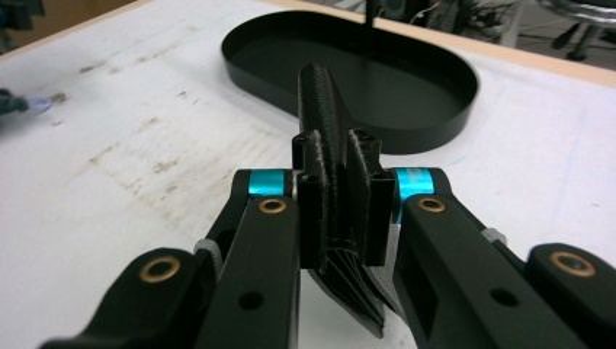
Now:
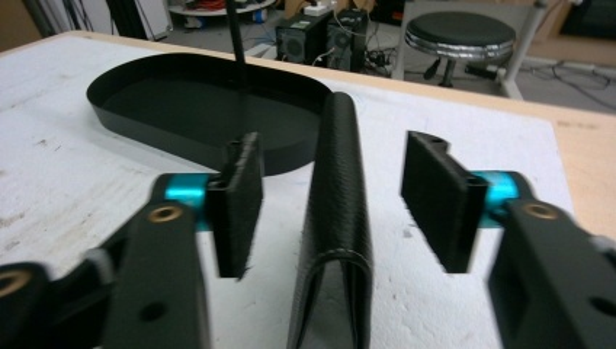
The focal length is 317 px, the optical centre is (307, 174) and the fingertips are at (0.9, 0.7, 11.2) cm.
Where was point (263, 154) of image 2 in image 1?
[383, 135]
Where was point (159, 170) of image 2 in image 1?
[287, 134]
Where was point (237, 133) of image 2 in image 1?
[360, 104]
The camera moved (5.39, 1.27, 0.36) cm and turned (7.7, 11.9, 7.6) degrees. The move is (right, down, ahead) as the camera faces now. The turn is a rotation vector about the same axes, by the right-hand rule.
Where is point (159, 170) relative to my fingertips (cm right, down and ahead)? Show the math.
Match in image 1: (287, 134)
Lens distortion: small
Corrected for the turn = (287, 134) rotated by (-7.7, -11.9, -7.6) degrees = (217, 184)
Disparity in x = 217 − 159 = 58 px
Pixels from centre = 217 − 307 = -90 px
Depth = (focal length × move right − pixels from centre × move ahead) / disparity = (317 × 5.39 − (-90) × 0.36) / 58 = (1708.63 − (-32.4)) / 58 = 1741.03 / 58 = 30.0 cm
Right of the camera = (x − centre x) × depth / focal length = (159 − 307) × 30.0 / 317 = -14.0 cm
Down from the camera = (y − centre y) × depth / focal length = (170 − 174) × 30.0 / 317 = -0.4 cm
From the fingertips = (right, down, depth) − fingertips = (-14.0, -0.4, 30.0) − (0.9, 0.7, 11.2) = (-14.9, -1.1, 18.8) cm
If I closed now, would that point be between the fingertips? no
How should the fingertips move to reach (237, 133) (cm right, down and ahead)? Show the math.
Match in image 1: (360, 104)
Lens distortion: small
Corrected for the turn = (360, 104) rotated by (-7.7, -11.9, -7.6) degrees = (287, 146)
Disparity in x = 287 − 237 = 50 px
Pixels from centre = 287 − 307 = -20 px
Depth = (focal length × move right − pixels from centre × move ahead) / disparity = (317 × 5.39 − (-20) × 0.36) / 50 = (1708.63 − (-7.2)) / 50 = 1715.83 / 50 = 34.3 cm
Right of the camera = (x − centre x) × depth / focal length = (237 − 307) × 34.3 / 317 = -7.6 cm
Down from the camera = (y − centre y) × depth / focal length = (133 − 174) × 34.3 / 317 = -4.4 cm
From the fingertips = (right, down, depth) − fingertips = (-7.6, -4.4, 34.3) − (0.9, 0.7, 11.2) = (-8.5, -5.1, 23.1) cm
If I closed now, would that point be between the fingertips? no
